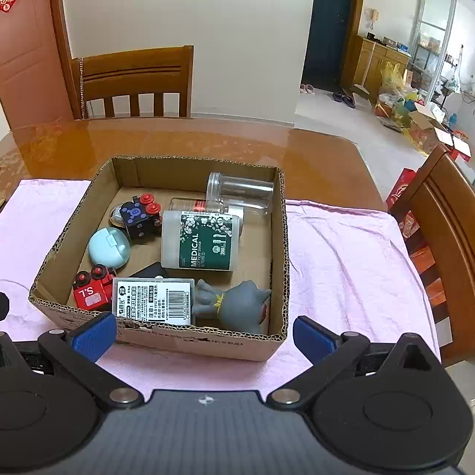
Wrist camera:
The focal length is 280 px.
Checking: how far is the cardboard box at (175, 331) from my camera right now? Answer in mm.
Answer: Approx. 223 mm.
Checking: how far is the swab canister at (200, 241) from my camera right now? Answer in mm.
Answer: Approx. 291 mm.
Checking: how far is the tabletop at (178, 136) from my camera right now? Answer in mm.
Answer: Approx. 541 mm.
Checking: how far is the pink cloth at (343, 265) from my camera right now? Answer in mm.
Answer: Approx. 347 mm.
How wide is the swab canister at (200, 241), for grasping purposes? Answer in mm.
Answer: Approx. 82 mm.
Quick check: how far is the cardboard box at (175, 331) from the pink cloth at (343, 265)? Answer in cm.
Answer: Approx. 25.4 cm.
